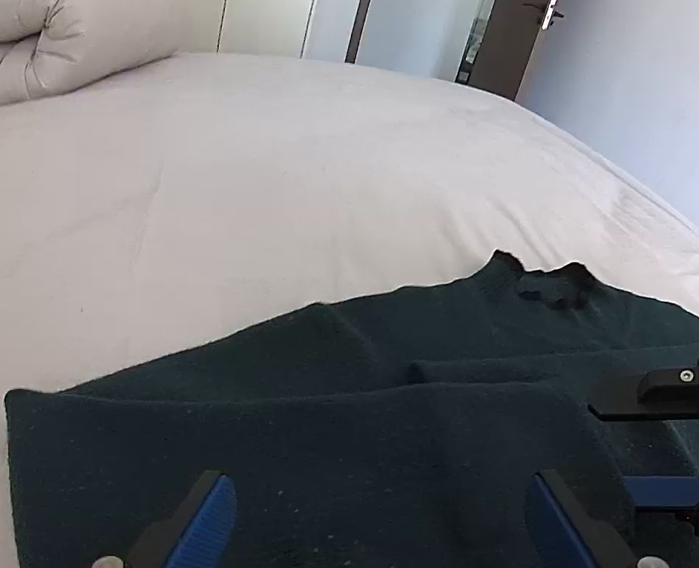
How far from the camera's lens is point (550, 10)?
66.15 inches

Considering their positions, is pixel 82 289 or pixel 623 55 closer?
pixel 82 289

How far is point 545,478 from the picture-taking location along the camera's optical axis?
0.308 feet

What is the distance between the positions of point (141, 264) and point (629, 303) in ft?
1.250

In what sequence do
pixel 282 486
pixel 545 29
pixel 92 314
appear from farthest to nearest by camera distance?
pixel 545 29, pixel 92 314, pixel 282 486

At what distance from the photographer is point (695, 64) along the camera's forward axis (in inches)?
45.36

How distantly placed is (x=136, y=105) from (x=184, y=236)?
44.4 cm

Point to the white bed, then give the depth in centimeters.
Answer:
[228, 194], 38.7 centimeters

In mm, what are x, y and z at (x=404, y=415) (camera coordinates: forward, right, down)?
(185, 23, 55)

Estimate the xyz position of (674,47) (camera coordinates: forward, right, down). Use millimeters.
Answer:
(1229, 1198, -969)

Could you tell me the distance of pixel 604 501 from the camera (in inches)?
6.28

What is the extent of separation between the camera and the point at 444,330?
0.824 ft

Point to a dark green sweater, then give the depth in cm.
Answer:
(319,469), 16.2 cm

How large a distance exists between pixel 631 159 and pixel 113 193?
1.789 meters

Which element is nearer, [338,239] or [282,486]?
[282,486]

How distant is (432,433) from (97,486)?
5.36 inches

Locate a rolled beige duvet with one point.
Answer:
[30, 24]

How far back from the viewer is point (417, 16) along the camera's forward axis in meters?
3.239

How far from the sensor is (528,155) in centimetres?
70.9

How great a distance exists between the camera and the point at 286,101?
0.707 meters
